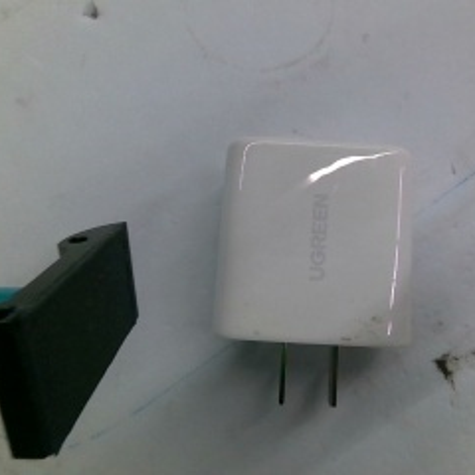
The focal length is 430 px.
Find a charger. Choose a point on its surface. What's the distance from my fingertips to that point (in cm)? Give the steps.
Where the fingertips would meet: pixel (319, 266), depth: about 11.4 cm
Charger: pixel (313, 246), depth: about 9.9 cm
Forward = object depth - fingertip depth = 9.9 - 11.4 = -1.5 cm
Right of the fingertips: about -0.3 cm
Down from the fingertips: about -0.5 cm
Straight-line distance = sqrt(forward^2 + right^2 + down^2) = sqrt((-1.5)^2 + (-0.3)^2 + (-0.5)^2) = 1.6 cm
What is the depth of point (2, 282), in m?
0.123
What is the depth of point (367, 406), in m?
0.120
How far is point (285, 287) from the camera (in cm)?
9.7
